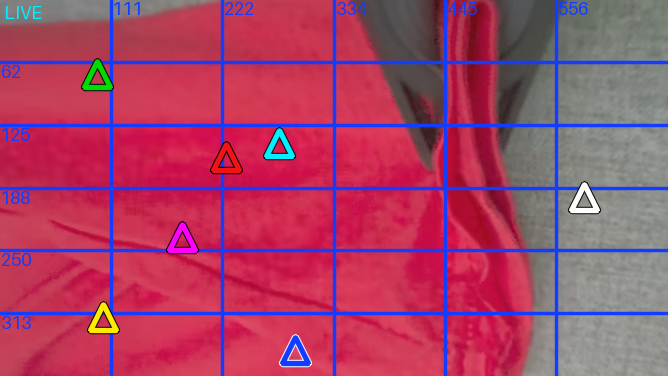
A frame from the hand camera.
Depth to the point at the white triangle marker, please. 9.8 cm
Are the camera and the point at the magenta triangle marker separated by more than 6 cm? yes
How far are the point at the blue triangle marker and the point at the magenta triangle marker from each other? 4.0 cm
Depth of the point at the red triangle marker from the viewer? 12.6 cm
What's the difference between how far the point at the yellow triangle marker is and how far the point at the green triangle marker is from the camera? 3.3 cm
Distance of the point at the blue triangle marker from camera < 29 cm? yes
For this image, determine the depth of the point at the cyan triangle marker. 12.1 cm
